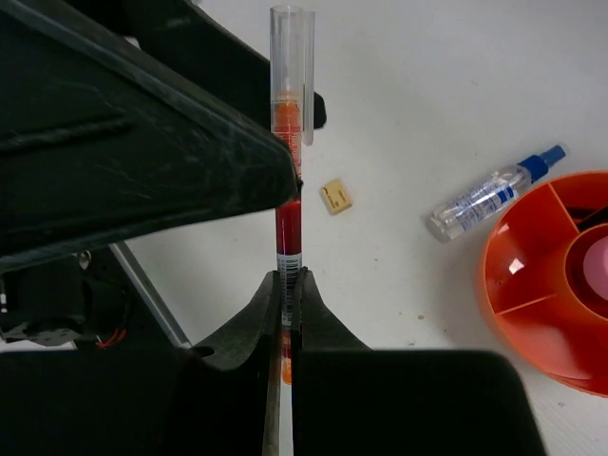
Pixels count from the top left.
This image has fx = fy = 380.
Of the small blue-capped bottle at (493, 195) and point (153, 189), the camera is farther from the small blue-capped bottle at (493, 195).
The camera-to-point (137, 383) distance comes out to 0.03 m.
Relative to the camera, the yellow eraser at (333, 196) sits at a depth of 0.40 m.
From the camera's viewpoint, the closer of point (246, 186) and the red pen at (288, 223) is point (246, 186).
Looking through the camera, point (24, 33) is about 0.07 m away.
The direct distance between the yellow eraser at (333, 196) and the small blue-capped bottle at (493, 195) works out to 0.15 m.
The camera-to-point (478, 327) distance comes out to 0.34 m.
